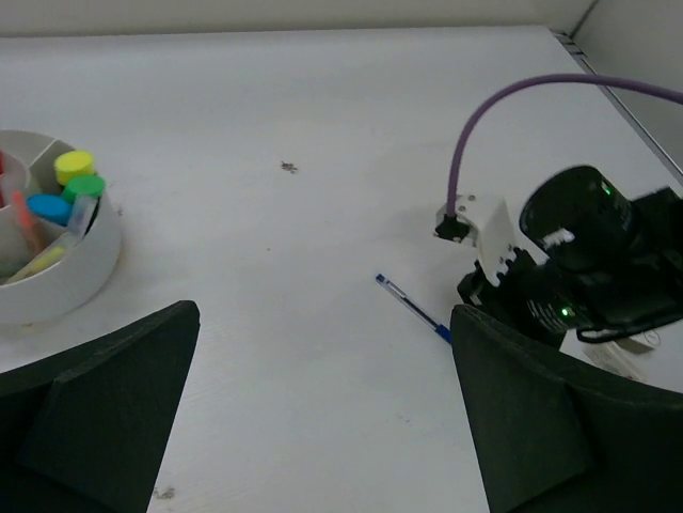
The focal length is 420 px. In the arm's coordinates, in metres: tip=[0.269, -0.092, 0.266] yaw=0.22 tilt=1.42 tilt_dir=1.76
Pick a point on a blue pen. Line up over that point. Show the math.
Blue pen: pixel (392, 289)
Spot straight below the gripper: (265, 427)
Error right in the image ≈ 0.122 m
Error up in the image ≈ 0.147 m
Image right, in the arm's axes = (cos(yaw), sin(yaw)) = (cos(0.22), sin(0.22)) = (0.976, 0.218)
Image up, in the arm's axes = (-sin(yaw), cos(yaw)) = (-0.218, 0.976)
Move = error right · image right + error up · image up = 0.122 · (0.976, 0.218) + 0.147 · (-0.218, 0.976) = (0.087, 0.170) m
New position = tip + move = (0.269, -0.092) + (0.087, 0.170) = (0.356, 0.078) m
Length of the move = √(0.087² + 0.170²) = 0.191 m
Lined up before moving (within 0.02 m)? 0.191 ≥ 0.02, so no
